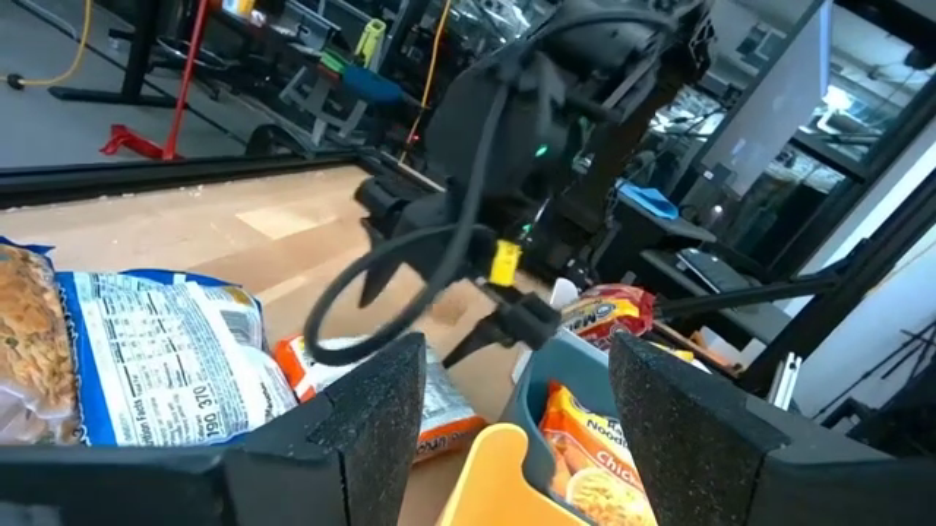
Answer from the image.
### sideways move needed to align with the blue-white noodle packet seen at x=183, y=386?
154 millimeters left.

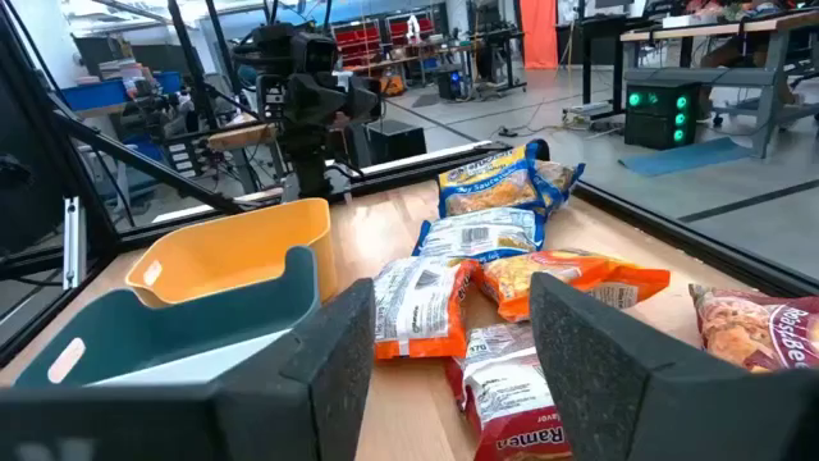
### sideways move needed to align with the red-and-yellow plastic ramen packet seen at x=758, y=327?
211 millimeters right.

